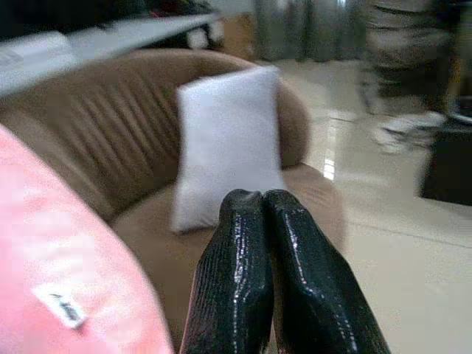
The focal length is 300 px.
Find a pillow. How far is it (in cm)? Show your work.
Location: (228, 110)
Endpoints: (182, 151), (278, 146)
Size in pixels = sqrt((278 - 182)**2 + (151 - 146)**2) = 96 px
Real size ~ 23.1 cm
Distance from the camera = focal length * real size / size in pixels = 300 * 23.1 / 96 = 72.2 cm
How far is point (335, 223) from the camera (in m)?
0.708
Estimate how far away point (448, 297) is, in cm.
86.5
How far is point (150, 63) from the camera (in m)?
0.856
